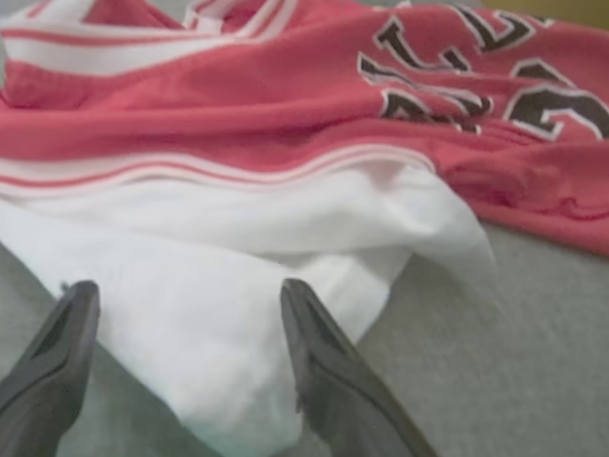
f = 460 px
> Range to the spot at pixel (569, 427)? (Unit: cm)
13.8
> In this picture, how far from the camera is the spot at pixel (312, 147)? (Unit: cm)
16.7
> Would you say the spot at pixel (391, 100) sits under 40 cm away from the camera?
yes
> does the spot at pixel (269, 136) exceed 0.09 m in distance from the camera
yes
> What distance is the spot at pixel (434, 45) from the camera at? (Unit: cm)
22.2
